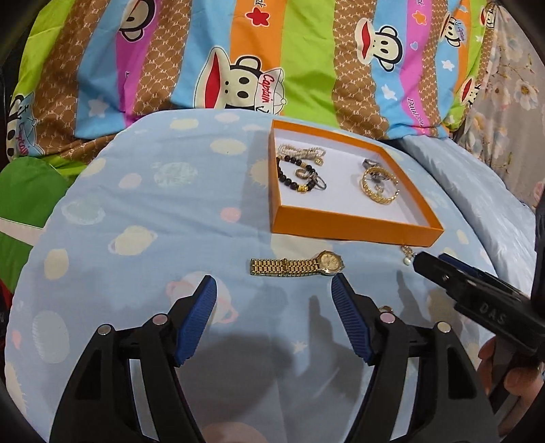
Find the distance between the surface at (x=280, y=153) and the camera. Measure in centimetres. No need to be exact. 28 centimetres
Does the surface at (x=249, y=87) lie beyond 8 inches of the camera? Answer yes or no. Yes
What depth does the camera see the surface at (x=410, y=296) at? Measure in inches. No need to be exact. 6 inches
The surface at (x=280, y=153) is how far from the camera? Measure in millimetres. 277 millimetres
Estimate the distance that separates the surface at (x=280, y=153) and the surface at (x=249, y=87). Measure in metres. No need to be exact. 0.25 metres
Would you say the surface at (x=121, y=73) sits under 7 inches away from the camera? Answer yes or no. No
